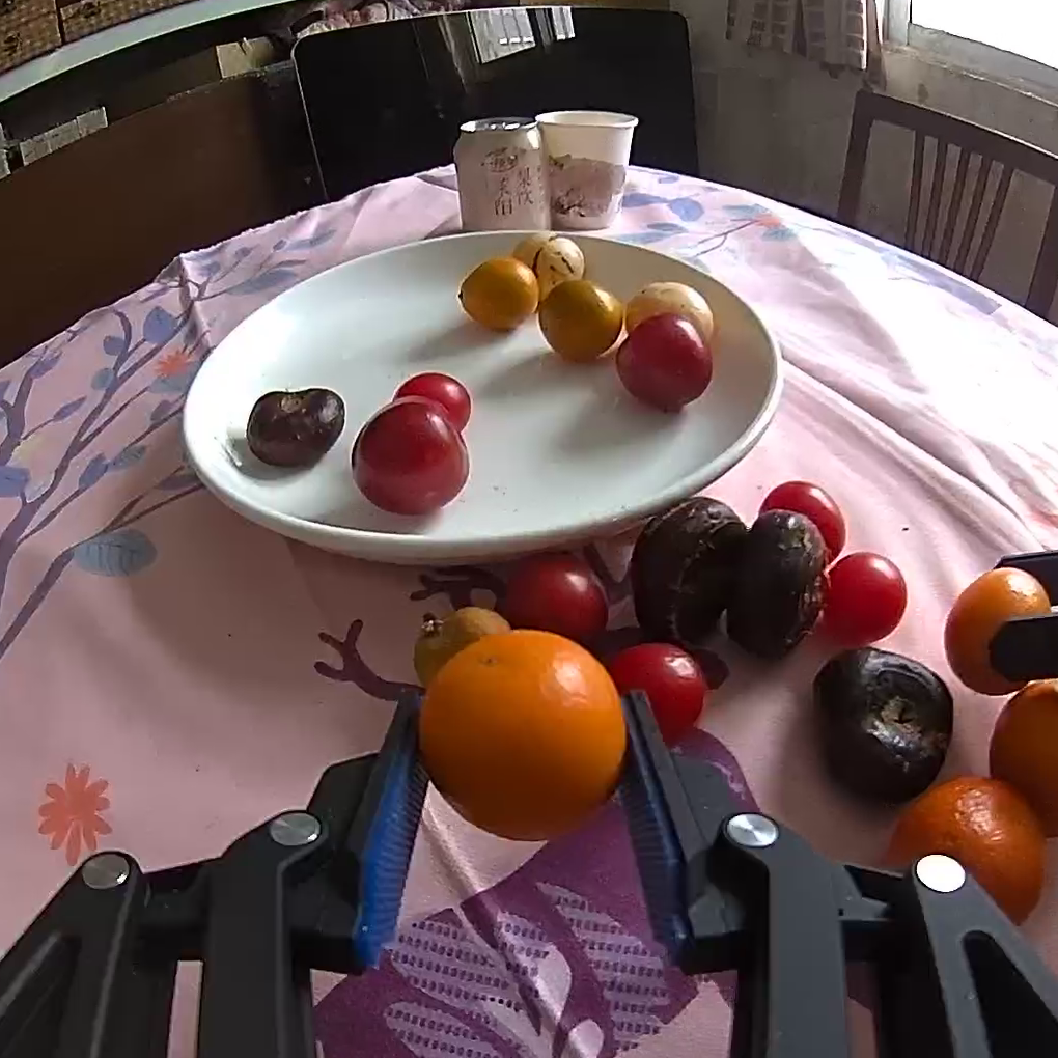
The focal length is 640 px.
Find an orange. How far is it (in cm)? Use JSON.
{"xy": [521, 715], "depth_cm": 9.8}
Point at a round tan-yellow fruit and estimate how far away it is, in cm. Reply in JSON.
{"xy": [498, 294], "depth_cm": 29.4}
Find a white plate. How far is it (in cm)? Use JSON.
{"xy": [573, 457], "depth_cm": 24.4}
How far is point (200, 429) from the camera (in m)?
0.23
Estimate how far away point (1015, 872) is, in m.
0.10
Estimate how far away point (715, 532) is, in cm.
17.3
